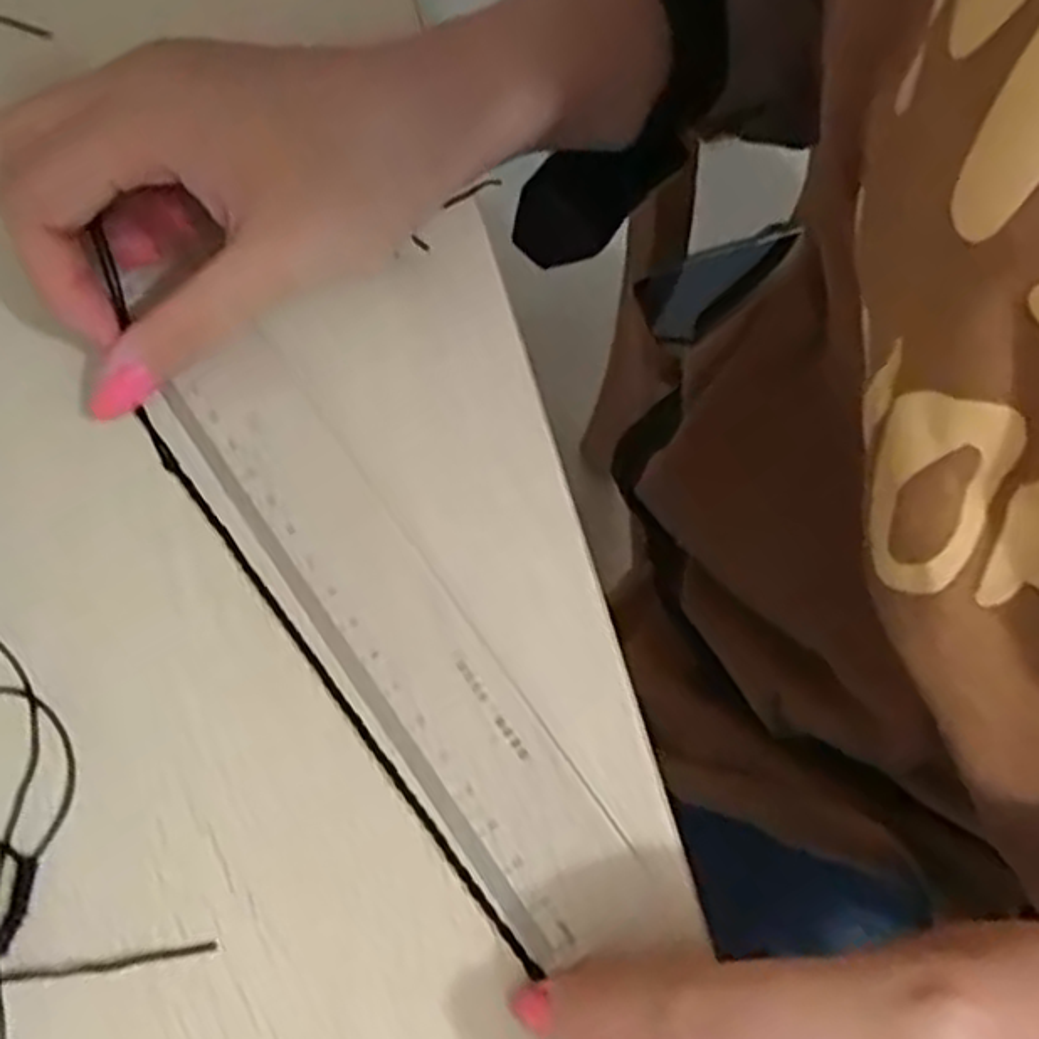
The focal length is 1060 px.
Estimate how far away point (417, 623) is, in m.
0.26
